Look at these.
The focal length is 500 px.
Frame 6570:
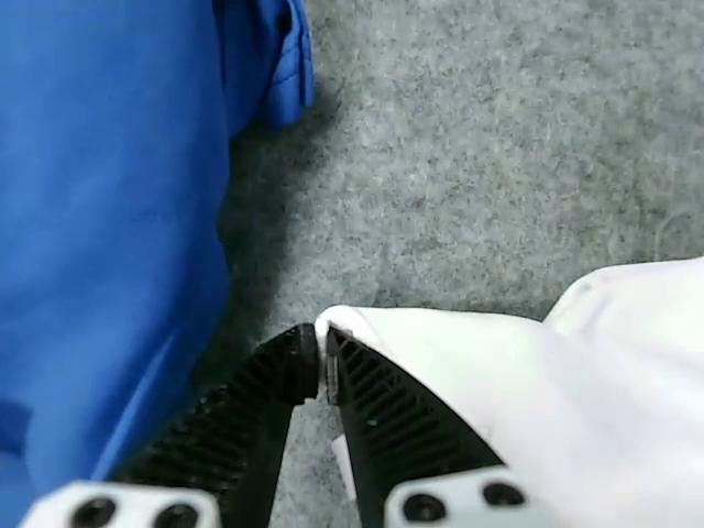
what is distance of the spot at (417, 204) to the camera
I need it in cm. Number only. 14.6
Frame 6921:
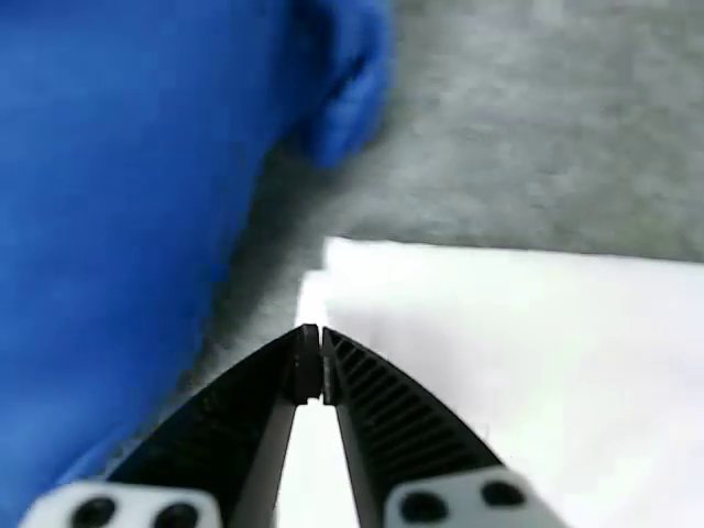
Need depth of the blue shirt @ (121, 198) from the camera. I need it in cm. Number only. 7.3
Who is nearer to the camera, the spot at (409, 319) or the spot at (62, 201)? spot at (62, 201)
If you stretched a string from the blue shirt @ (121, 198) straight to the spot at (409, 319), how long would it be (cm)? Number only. 8.6
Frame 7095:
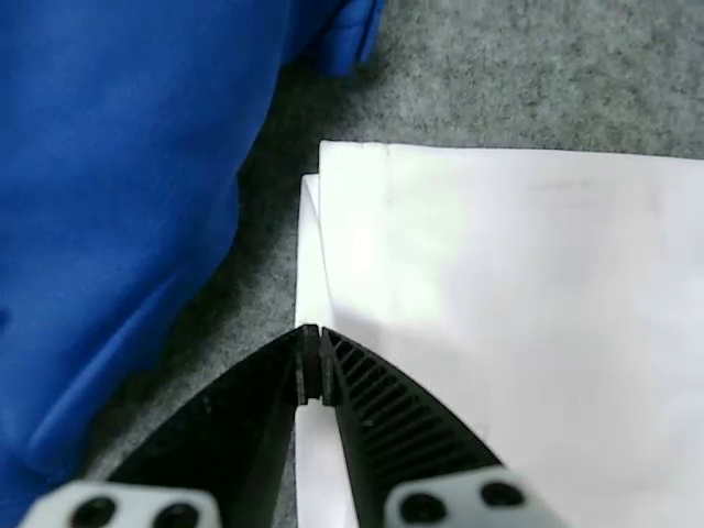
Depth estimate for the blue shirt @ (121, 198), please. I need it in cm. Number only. 9.4
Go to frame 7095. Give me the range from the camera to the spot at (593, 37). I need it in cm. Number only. 14.7
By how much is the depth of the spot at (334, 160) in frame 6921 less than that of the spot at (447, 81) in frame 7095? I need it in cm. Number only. 3.8
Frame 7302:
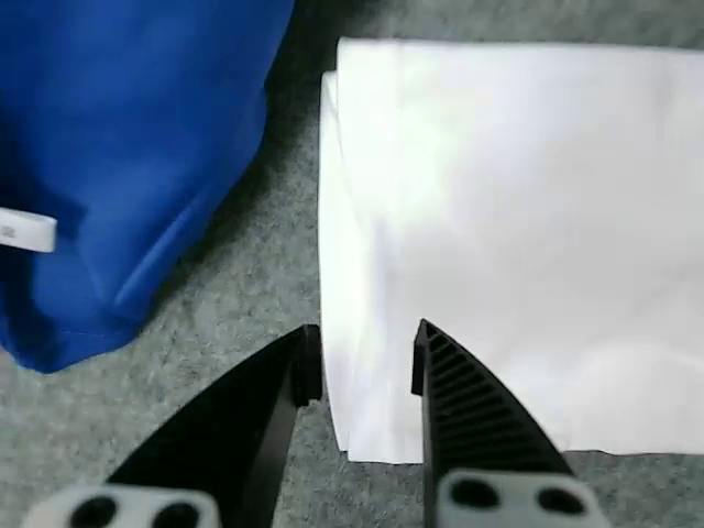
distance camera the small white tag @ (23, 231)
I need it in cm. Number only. 11.6
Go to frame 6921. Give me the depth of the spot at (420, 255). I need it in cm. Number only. 13.3
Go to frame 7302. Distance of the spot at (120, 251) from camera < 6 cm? No.
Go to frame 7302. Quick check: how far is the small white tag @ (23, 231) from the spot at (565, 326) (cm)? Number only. 16.0
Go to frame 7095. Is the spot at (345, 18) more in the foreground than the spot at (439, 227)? Yes.
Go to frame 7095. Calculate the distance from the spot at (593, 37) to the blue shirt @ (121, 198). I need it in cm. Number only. 13.7
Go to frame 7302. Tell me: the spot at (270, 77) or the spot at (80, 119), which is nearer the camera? spot at (80, 119)
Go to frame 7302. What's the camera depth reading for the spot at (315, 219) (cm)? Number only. 15.9
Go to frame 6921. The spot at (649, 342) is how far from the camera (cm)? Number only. 14.3
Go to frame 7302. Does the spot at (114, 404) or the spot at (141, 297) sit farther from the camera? spot at (114, 404)
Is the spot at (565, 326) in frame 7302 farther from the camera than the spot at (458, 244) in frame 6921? Yes.
